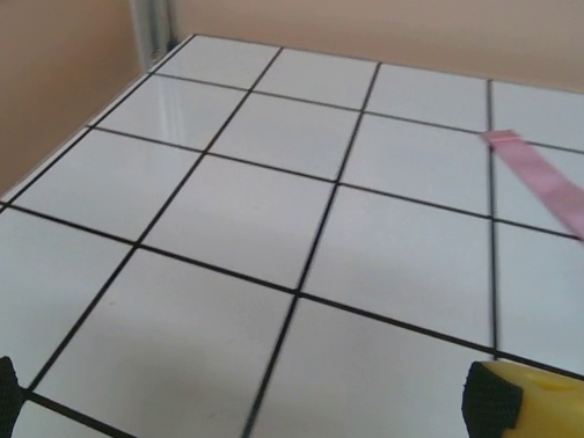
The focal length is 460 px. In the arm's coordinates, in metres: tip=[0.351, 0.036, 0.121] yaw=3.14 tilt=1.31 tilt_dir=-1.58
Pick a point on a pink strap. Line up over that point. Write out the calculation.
Pink strap: at (554, 192)
Spot straight below the gripper: below the image
Offset right in the image ~ 0.215 m
Offset up in the image ~ 0.191 m
Image right, in the arm's axes = (cos(yaw), sin(yaw)) = (cos(3.14), sin(3.14)) = (-1.000, 0.002)
Image up, in the arm's axes = (-sin(yaw), cos(yaw)) = (-0.002, -1.000)
Move = offset right * image right + offset up * image up = 0.215 * (-1.000, 0.002) + 0.191 * (-0.002, -1.000) = (-0.215, -0.191) m
Target = tip + move = (0.351, 0.036) + (-0.215, -0.191) = (0.136, -0.155) m
Length of the move = sqrt((-0.215)**2 + (-0.191)**2) = 0.288 m
Lined up already (within 0.02 m)? 0.288 >= 0.02, so no
